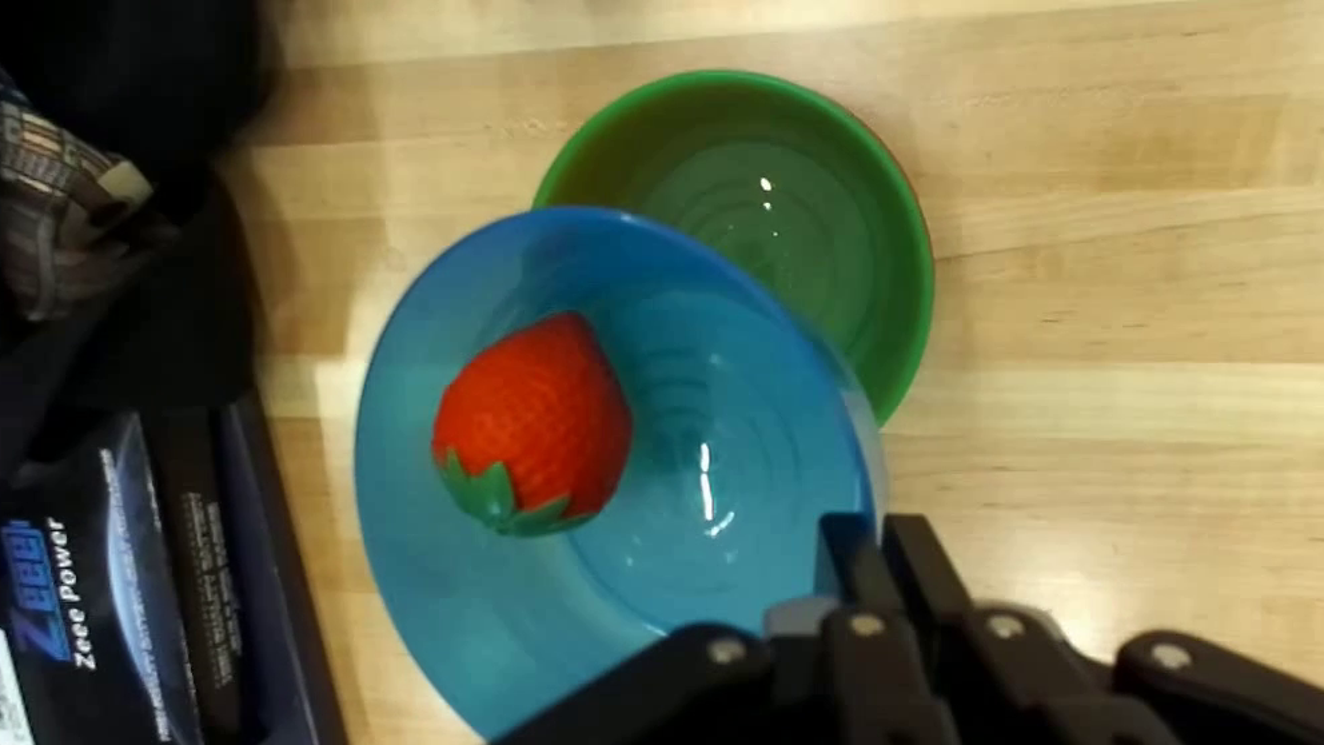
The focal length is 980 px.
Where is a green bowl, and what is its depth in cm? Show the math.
Pixel: (786, 227)
Opposite edges: (607, 105), (932, 310)
Apparent span = √((932 - 607)² + (310 - 105)²) = 384 px
Physical span ≈ 11.8 cm
Depth = focal length × physical span / apparent span = 980 × 11.8 / 384 = 30.1 cm
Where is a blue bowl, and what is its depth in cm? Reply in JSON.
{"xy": [706, 387], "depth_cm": 22.1}
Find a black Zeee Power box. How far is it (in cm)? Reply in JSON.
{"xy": [79, 601], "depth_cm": 39.2}
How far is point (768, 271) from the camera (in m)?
0.33
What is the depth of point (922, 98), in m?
0.31
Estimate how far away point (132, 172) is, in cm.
32.4
